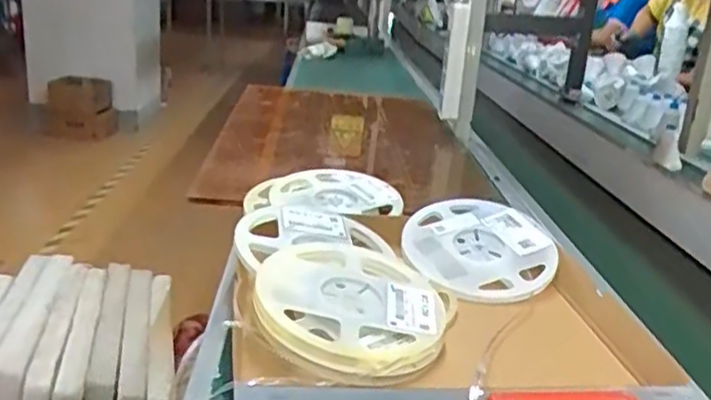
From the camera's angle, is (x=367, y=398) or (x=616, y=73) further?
(x=616, y=73)

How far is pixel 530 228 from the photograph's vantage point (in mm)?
839

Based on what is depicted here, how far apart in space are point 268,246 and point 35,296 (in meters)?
0.549

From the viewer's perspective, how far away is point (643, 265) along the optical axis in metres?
1.456

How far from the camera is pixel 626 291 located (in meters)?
1.486

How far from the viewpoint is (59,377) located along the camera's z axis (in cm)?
89.9

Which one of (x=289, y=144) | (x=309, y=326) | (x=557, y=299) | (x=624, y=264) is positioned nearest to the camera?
(x=309, y=326)

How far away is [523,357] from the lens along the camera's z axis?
679 mm

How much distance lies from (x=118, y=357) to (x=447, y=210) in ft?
1.577

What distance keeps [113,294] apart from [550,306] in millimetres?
710

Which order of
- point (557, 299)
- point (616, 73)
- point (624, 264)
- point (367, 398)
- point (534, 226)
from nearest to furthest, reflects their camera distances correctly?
point (367, 398)
point (557, 299)
point (534, 226)
point (624, 264)
point (616, 73)

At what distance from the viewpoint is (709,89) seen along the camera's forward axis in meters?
1.462

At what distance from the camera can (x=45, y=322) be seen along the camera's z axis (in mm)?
1037

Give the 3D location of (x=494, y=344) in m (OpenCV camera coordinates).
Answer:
(0.129, 0.134, 0.640)

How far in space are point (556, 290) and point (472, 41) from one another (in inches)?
30.43

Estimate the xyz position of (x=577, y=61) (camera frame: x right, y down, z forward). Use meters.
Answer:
(0.491, -0.307, 1.526)

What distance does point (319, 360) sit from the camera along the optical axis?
22.10 inches

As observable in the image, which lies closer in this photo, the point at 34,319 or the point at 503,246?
the point at 503,246

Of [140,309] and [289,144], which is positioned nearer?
[140,309]

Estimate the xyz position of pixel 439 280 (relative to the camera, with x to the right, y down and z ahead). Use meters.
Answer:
(0.090, 0.086, 0.742)

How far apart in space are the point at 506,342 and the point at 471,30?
894mm

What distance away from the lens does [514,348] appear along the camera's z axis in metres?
0.669

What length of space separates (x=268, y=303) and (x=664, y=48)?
85.23 inches
